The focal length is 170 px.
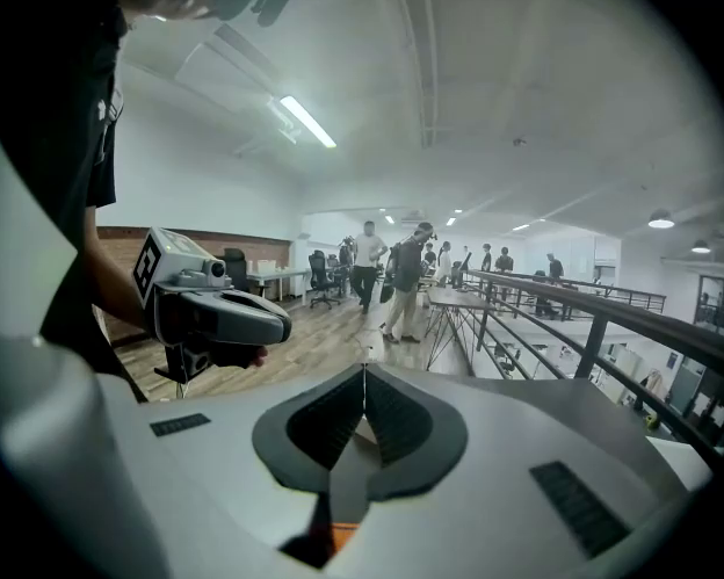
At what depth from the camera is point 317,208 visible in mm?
3713

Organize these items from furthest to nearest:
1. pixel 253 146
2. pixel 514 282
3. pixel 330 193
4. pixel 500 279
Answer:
1. pixel 330 193
2. pixel 253 146
3. pixel 500 279
4. pixel 514 282

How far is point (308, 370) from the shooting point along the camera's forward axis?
162.5 centimetres

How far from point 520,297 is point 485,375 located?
94.20 inches

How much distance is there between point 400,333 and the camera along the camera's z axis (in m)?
2.521

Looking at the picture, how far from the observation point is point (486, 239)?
4.343 metres

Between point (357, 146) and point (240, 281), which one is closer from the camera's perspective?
point (240, 281)

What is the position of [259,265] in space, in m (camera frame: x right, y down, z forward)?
(-1.795, -0.414, 2.819)

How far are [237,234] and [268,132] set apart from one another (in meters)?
1.767

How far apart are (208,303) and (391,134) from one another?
3.541m

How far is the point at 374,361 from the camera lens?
184.3 centimetres

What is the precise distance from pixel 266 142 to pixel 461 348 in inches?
159.68

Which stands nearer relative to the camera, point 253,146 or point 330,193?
point 253,146

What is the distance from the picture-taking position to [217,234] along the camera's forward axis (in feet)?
7.711

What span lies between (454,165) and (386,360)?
343.6cm

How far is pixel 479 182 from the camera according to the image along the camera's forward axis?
8.321ft

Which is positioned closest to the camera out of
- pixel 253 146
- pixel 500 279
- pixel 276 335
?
pixel 276 335

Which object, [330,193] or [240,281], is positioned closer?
[240,281]

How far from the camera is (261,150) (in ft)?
7.010

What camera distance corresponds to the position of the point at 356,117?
2.034m

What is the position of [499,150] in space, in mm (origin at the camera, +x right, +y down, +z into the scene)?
(2463, -2471, 2125)

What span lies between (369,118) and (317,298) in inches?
142.12

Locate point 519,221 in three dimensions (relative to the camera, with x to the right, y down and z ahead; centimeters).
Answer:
(471.0, -201.0, 399.5)
